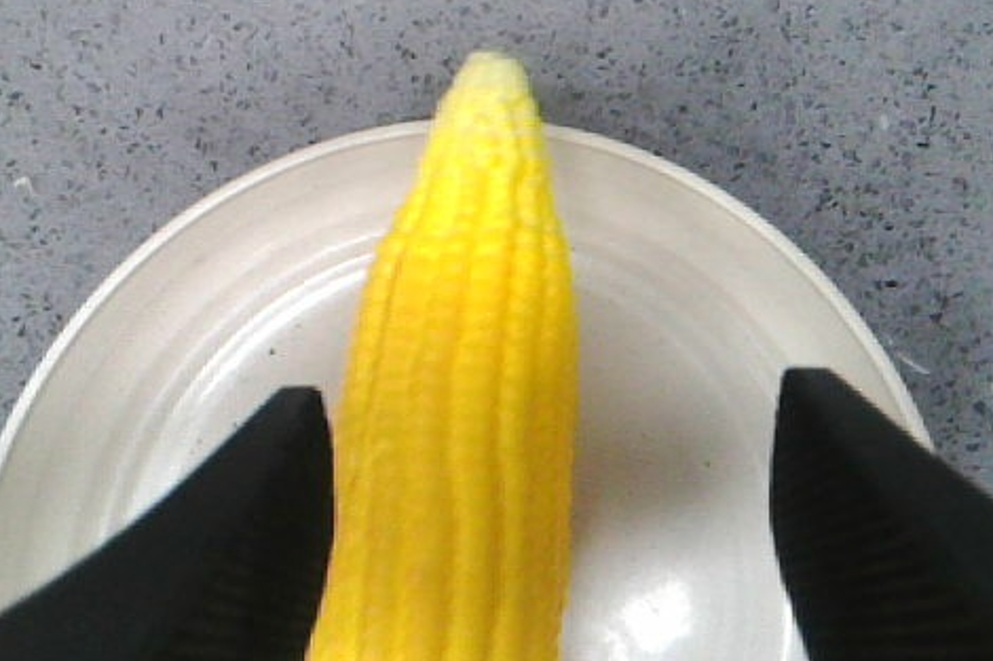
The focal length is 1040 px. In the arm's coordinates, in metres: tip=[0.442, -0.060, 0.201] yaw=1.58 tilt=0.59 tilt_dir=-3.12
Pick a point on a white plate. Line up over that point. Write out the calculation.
White plate: pixel (229, 311)
Where the gripper would land: (544, 433)
Error right in the image ≈ -0.069 m
Error up in the image ≈ 0.025 m
Image right, in the arm's axes = (cos(yaw), sin(yaw)) = (cos(1.58), sin(1.58)) = (-0.009, 1.000)
Image up, in the arm's axes = (-sin(yaw), cos(yaw)) = (-1.000, -0.009)
Move = error right * image right + error up * image up = -0.069 * (-0.009, 1.000) + 0.025 * (-1.000, -0.009) = (-0.024, -0.069) m
New position = tip + move = (0.442, -0.060) + (-0.024, -0.069) = (0.418, -0.129) m
Distance to move = sqrt((-0.024)^2 + (-0.069)^2) = 0.073 m
Lined up already (within 0.02 m)? 0.073 >= 0.02, so no
